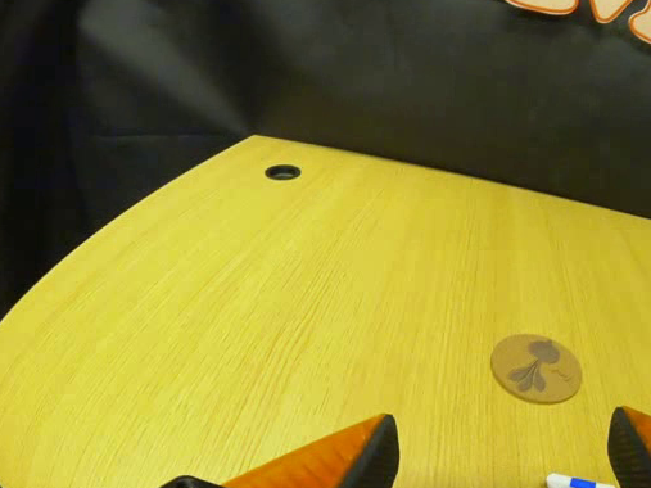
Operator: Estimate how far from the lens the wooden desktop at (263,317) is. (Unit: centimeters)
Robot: 36.4
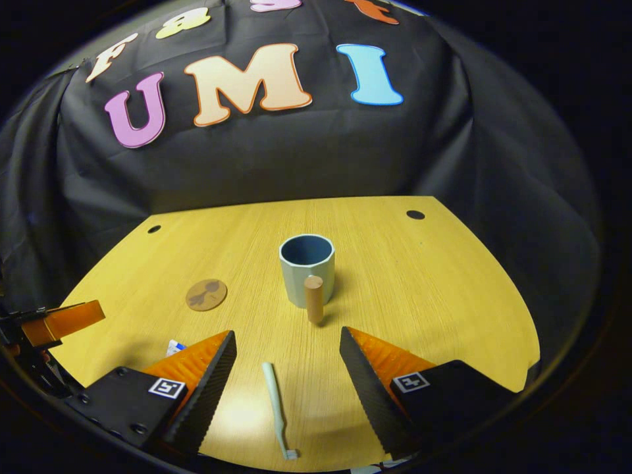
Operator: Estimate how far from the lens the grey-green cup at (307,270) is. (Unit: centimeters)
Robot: 27.1
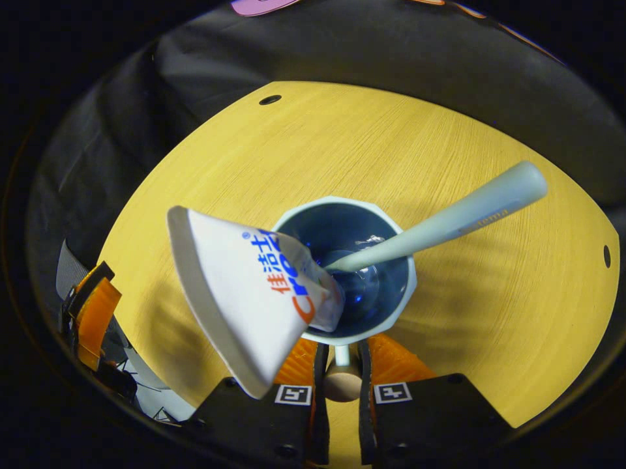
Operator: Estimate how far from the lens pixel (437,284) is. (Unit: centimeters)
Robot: 19.6
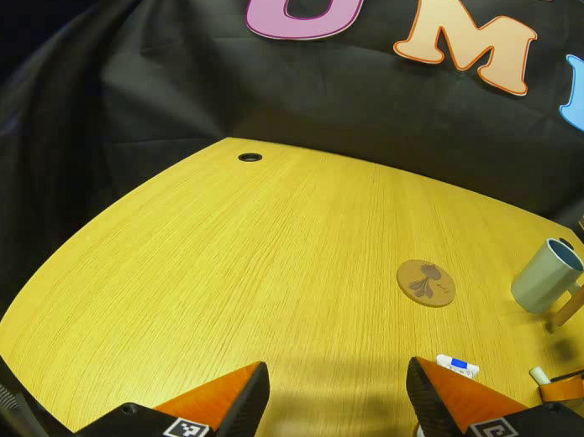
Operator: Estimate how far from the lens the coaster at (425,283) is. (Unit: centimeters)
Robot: 30.7
